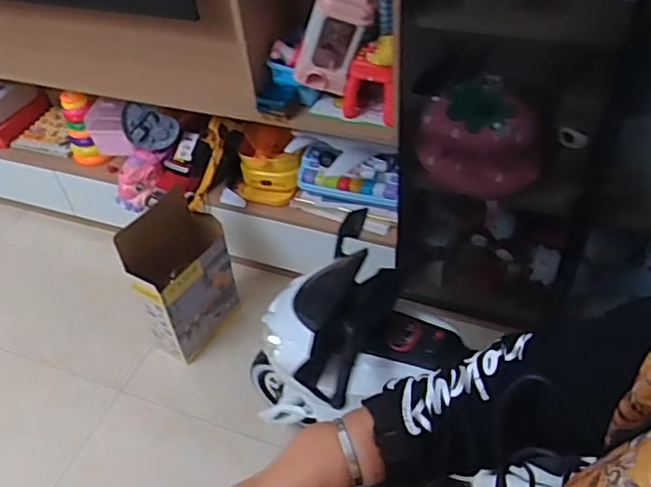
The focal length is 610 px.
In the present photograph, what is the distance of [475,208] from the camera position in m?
1.683

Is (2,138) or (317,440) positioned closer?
(317,440)

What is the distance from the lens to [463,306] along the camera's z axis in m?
1.734

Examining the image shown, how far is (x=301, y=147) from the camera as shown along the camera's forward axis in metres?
1.633

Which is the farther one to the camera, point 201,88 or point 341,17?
point 201,88

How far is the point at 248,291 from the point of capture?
202.6cm

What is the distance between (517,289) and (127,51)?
132.2 cm

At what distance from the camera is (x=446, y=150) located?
1.431 metres

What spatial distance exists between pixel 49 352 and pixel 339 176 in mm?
1026

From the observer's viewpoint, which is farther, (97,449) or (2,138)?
(2,138)

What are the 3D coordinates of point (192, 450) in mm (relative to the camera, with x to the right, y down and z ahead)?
(-355, 554, 1617)

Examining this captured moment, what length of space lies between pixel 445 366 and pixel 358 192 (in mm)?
651

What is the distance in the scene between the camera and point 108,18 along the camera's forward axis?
1800 mm

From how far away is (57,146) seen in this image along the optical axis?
209.9cm

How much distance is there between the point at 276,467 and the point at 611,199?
129.3cm

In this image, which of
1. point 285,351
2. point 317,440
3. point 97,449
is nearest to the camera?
point 317,440

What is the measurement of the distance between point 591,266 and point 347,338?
83.7 cm

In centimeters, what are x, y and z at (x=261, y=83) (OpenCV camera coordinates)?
(-16.6, -41.2, 156.3)

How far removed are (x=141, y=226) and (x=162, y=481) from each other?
0.678 meters

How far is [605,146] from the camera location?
54.41 inches

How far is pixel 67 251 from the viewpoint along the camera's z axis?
229.1cm

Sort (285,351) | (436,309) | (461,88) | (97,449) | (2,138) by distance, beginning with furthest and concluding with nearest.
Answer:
(2,138), (436,309), (97,449), (461,88), (285,351)

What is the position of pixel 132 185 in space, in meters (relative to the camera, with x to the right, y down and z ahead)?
(-0.575, -0.174, 1.808)
